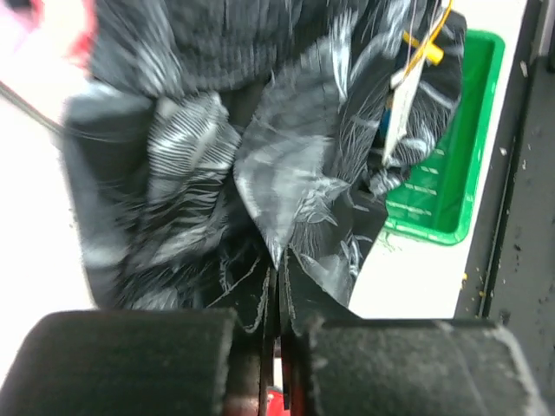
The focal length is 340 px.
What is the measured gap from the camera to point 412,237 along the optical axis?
1.019ft

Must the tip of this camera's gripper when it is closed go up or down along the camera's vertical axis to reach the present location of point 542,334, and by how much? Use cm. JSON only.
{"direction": "down", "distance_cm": 10.1}

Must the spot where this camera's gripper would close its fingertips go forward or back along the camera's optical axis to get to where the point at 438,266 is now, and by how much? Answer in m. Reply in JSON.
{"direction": "forward", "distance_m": 0.206}

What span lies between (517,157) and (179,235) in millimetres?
407

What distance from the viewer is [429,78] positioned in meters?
0.37

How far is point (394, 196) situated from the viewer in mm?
381

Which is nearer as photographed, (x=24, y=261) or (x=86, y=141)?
(x=86, y=141)

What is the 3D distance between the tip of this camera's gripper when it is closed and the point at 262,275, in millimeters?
45

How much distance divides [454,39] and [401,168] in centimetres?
15.3

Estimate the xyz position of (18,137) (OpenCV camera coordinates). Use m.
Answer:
(-0.385, -0.105, 0.490)

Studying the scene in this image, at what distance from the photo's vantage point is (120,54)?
76mm

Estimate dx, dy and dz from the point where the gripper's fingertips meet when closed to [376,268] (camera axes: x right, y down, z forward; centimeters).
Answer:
(10.2, 4.4, 21.3)

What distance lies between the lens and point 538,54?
41.8 centimetres

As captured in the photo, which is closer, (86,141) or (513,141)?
(86,141)

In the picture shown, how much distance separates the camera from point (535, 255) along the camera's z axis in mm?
343

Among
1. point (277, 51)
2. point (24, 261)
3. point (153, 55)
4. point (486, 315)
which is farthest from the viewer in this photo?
point (24, 261)

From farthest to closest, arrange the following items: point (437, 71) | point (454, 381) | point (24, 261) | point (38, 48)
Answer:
point (38, 48), point (24, 261), point (437, 71), point (454, 381)

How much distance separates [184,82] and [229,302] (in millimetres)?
57

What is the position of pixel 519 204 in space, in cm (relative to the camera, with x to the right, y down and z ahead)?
(25.5, -0.6, 36.3)

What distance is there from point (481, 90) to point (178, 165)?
14.54 inches

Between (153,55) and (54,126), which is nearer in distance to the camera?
(153,55)

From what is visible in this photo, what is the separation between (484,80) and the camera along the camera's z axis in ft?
1.16

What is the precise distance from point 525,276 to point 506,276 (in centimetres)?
1.7

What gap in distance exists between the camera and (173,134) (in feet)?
0.30

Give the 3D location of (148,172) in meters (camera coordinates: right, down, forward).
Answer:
(-0.036, -0.010, 0.092)

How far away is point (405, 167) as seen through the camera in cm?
36.8

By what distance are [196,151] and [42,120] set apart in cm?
36.8
